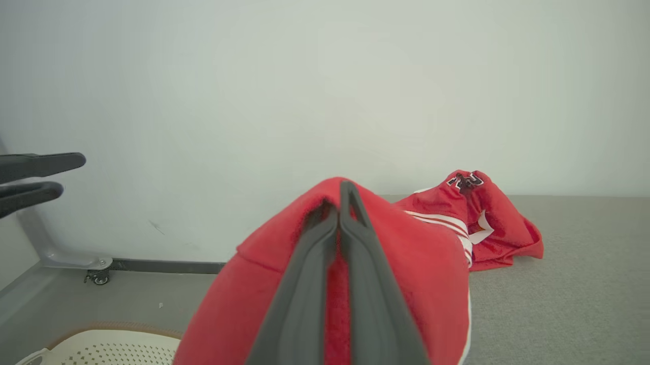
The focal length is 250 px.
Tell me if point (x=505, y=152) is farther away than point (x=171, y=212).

no

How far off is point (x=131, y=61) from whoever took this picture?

~18.9 inches

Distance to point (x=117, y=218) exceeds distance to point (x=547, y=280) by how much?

~14.4 inches

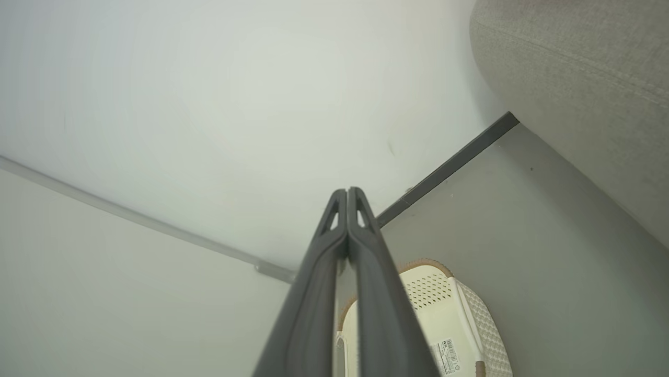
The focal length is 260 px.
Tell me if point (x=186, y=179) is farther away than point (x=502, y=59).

yes

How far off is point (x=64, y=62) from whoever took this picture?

~18.0 inches

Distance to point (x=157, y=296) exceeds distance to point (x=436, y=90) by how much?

~4.8 inches

